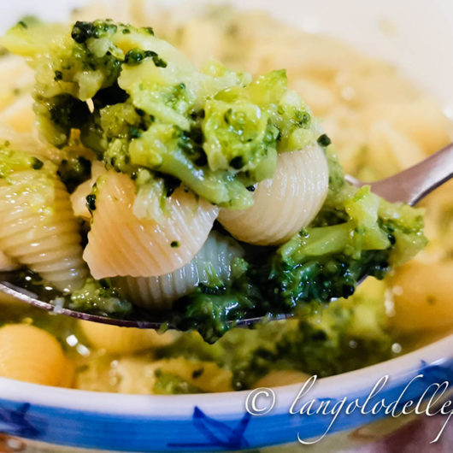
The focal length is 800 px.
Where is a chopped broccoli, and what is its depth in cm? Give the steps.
Location: (311, 261)
Opposite edges: (178, 326), (420, 210)
Span in pixels = sqrt((420 - 178)**2 + (326 - 210)**2) = 268 px
Physical span ~ 4.3 cm
Distance from the camera = focal length * physical span / span in pixels = 800 * 4.3 / 268 = 12.8 cm
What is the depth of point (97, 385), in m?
0.145
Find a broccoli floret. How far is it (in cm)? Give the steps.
Location: (301, 341)
Opposite edges: (159, 356), (388, 326)
Span in pixels = sqrt((388 - 159)**2 + (356 - 326)**2) = 231 px
Physical span ~ 4.5 cm
Distance from the camera = focal length * physical span / span in pixels = 800 * 4.5 / 231 = 15.6 cm
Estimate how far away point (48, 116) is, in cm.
12.5
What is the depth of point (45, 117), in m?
0.125
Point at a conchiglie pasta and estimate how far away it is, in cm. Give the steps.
Location: (144, 235)
Opposite edges: (89, 237), (212, 225)
Span in pixels = sqrt((212 - 89)**2 + (237 - 225)**2) = 124 px
Physical span ~ 1.8 cm
Distance from the camera = focal length * physical span / span in pixels = 800 * 1.8 / 124 = 11.6 cm
